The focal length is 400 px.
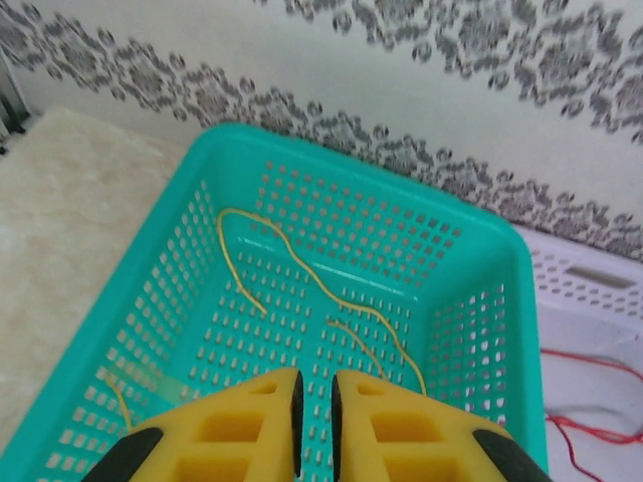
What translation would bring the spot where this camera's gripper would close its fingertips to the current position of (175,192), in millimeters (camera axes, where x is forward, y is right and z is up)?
(159, -90, 68)

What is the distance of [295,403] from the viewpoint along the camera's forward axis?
0.270 feet

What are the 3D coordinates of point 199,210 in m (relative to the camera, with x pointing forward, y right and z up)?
(0.281, -0.082, 0.024)

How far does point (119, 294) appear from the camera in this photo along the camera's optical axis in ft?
0.694

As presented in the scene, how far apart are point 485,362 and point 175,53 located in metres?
0.336

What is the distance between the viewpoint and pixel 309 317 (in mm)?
339

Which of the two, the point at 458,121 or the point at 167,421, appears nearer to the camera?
the point at 167,421

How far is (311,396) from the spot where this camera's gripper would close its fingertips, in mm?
229

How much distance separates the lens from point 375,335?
0.346 metres

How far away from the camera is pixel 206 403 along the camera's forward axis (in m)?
0.073

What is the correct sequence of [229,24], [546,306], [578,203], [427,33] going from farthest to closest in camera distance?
[546,306]
[578,203]
[229,24]
[427,33]

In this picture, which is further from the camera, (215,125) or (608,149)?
(215,125)

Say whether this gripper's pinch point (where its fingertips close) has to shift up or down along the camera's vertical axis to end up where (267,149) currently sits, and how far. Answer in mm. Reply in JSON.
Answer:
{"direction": "up", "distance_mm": 105}

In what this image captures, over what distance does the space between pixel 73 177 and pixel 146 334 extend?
0.655ft

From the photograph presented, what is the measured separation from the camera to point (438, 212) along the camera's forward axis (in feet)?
1.000

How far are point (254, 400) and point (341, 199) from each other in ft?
0.825

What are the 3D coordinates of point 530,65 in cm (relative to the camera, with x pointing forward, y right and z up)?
(26.7, 14.8, 12.2)

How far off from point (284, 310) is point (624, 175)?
302 millimetres

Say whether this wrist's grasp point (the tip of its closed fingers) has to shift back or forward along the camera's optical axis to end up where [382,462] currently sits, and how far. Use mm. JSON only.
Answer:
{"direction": "back", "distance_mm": 36}

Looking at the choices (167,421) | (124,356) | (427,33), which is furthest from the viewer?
(427,33)

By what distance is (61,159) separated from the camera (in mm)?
364

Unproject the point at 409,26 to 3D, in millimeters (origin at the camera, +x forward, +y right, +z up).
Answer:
(263, 64, 146)

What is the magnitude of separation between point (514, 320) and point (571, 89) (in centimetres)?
16.6

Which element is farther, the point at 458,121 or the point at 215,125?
the point at 215,125

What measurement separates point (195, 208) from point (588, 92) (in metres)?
0.286

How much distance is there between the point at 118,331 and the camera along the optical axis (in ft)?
0.695

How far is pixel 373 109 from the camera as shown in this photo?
0.322 metres
